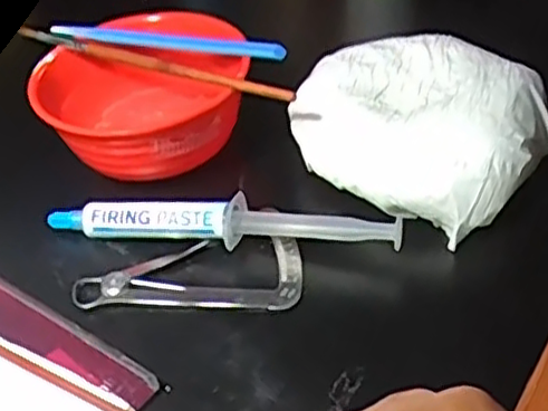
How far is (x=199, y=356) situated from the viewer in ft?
1.033

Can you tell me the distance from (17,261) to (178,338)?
0.098m

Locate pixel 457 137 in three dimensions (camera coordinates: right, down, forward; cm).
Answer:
(8.3, -3.1, 34.2)

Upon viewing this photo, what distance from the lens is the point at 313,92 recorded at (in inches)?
15.54

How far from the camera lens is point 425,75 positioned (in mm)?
388

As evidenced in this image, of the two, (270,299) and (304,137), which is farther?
(304,137)

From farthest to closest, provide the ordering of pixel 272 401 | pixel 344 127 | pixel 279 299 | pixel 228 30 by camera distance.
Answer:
pixel 228 30, pixel 344 127, pixel 279 299, pixel 272 401

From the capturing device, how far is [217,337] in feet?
1.053

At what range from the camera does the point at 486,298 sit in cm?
33.7

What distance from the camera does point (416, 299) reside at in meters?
0.342

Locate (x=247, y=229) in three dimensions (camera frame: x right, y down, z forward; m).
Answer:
(-0.012, 0.011, 0.351)

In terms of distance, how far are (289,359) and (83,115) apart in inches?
7.41

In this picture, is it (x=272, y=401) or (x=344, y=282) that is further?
(x=344, y=282)

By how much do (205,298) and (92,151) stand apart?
0.097 meters

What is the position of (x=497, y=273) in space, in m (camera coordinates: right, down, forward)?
(0.101, 0.031, 0.341)

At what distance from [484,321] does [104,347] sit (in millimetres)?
164

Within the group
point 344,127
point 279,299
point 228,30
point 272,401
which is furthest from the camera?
point 228,30

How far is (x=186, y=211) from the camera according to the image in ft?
1.156

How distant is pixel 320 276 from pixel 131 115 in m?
0.153

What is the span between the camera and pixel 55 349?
31.9cm

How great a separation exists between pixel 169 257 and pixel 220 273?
2.6 cm

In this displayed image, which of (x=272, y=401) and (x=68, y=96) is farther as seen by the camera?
(x=68, y=96)

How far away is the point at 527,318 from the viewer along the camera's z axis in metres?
0.327
